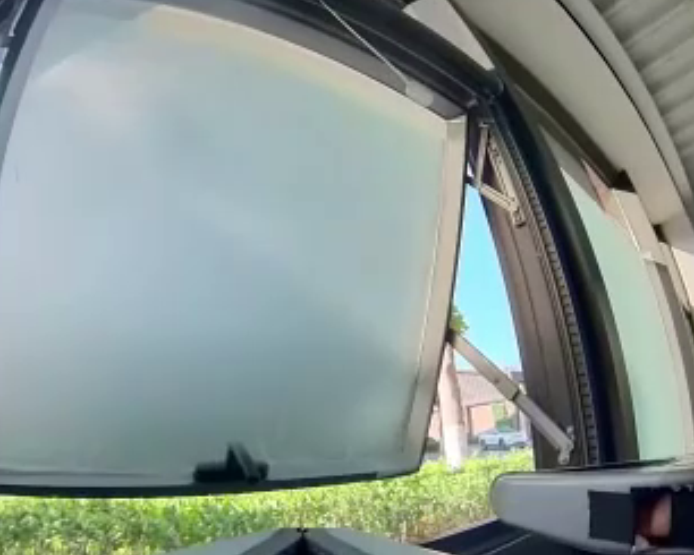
(1) Does the gap between the lens and the point at [393, 69] exceed 12 inches?
Solution: yes
(2) depth from camera for the leafy green hedge at [132, 522]
Reply in plain English.
Solution: Maybe 29.1 inches.
(3) Can you tell how far the point at [182, 463] is from the camera? Reply in plain English.
Solution: 16.7 inches, roughly.
(4) the depth at the point at [87, 338]? Reply in plain English.
Solution: It's roughly 15.1 inches from the lens.
